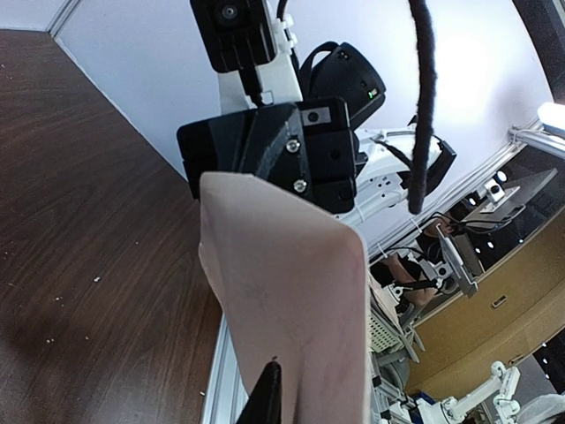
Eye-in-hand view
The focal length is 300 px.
**Question:** Say the depth of pixel (x=483, y=107). Roughly is fine. Answer in a sentence.
**Answer:** Pixel (x=483, y=107) has a depth from the camera of 61 centimeters.

**Question:** Say the depth of pixel (x=418, y=326). Roughly is fine. Answer in a sentence.
**Answer:** Pixel (x=418, y=326) has a depth from the camera of 259 centimeters.

**Question:** Say the depth of pixel (x=441, y=340). Roughly is fine. Answer in a sentence.
**Answer:** Pixel (x=441, y=340) has a depth from the camera of 236 centimeters.

**Question:** Say the depth of pixel (x=86, y=34). Roughly is fine. Answer in a sentence.
**Answer:** Pixel (x=86, y=34) has a depth from the camera of 51 centimeters.

**Question:** Say the depth of pixel (x=90, y=64). Roughly is fine. Answer in a sentence.
**Answer:** Pixel (x=90, y=64) has a depth from the camera of 53 centimeters.

